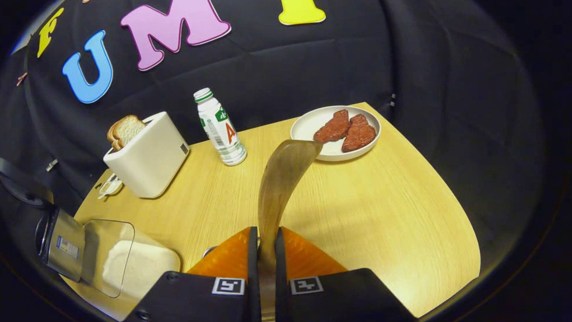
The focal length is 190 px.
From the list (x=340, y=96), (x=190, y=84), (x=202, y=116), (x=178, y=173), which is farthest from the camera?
(x=340, y=96)

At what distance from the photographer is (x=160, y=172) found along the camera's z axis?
0.389 metres

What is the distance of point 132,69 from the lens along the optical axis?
417 mm

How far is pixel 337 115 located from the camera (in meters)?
0.439

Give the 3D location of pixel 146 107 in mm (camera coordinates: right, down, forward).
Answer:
(-517, -220, 531)

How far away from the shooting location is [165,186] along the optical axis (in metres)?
0.399

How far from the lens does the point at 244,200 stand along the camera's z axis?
0.333 metres

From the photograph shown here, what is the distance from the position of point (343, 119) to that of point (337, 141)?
0.254 ft

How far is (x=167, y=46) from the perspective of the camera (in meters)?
0.411

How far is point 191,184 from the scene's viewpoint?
15.88 inches

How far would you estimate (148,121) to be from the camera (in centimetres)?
40.3

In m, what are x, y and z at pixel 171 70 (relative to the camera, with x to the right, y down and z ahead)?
(-0.377, -0.341, 0.472)

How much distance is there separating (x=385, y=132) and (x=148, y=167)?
54.9 centimetres

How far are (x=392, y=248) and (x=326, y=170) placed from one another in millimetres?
197

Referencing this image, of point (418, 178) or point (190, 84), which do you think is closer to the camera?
point (418, 178)

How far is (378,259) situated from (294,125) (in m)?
0.363

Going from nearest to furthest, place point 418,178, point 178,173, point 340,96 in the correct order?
point 418,178 → point 178,173 → point 340,96

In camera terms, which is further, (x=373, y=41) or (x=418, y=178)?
(x=373, y=41)

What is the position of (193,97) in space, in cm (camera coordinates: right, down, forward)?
(-31.5, -24.6, 55.4)

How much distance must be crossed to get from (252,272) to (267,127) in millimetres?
480

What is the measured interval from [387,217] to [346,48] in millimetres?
604

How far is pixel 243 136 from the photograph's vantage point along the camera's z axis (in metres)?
0.523

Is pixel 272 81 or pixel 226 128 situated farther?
pixel 272 81
